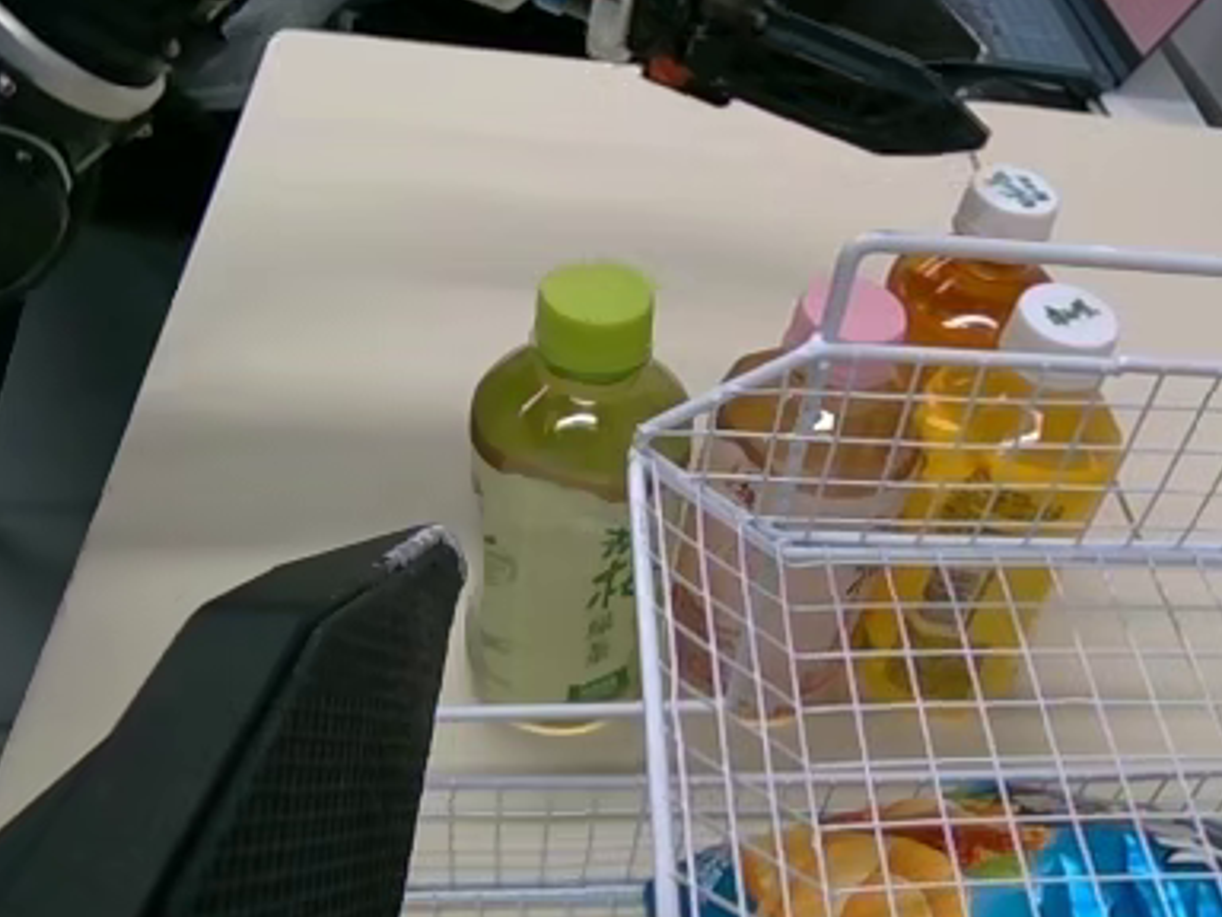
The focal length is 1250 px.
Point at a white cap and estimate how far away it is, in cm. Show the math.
Location: (1013, 205)
Endpoints: (961, 199), (1059, 206)
Span in the image = sqrt((1059 - 961)^2 + (206 - 199)^2) = 98 px
Physical span ≈ 2.9 cm
Depth = focal length * physical span / span in the image = 1250 * 2.9 / 98 = 37.0 cm
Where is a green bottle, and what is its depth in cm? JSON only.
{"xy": [558, 409], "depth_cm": 31.1}
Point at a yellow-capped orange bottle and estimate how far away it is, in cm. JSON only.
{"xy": [956, 297], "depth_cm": 38.5}
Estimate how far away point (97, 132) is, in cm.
35.6
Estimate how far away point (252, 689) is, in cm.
6.8
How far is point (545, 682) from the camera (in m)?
0.364
